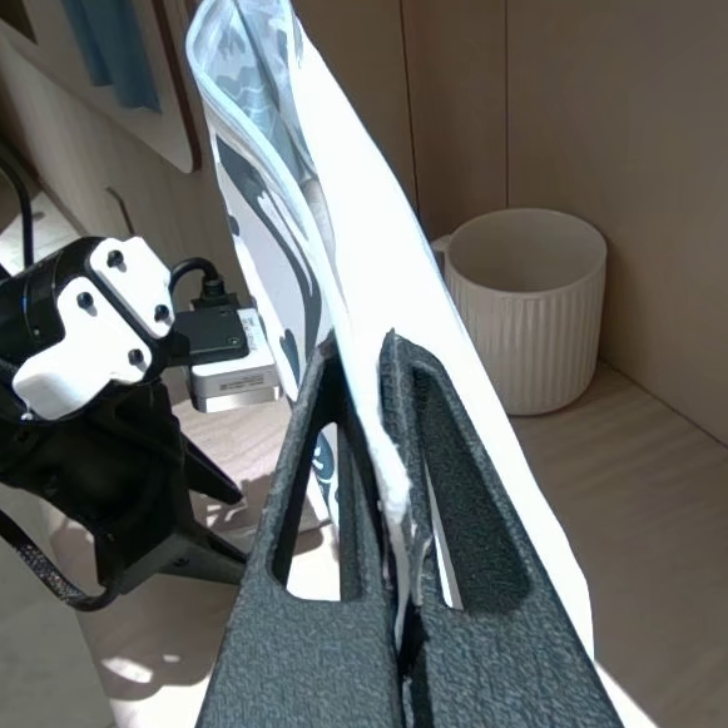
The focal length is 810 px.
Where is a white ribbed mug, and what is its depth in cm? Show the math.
Pixel: (525, 253)
Endpoints: (500, 211), (583, 389)
Size in pixels = √((583 − 500)² + (389 − 211)²) = 196 px
True size ≈ 12.0 cm
Distance from the camera = focal length × true size ÷ size in pixels = 810 × 12.0 ÷ 196 = 49.6 cm
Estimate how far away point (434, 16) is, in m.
0.496
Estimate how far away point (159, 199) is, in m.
1.510
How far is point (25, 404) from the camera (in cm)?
28.9
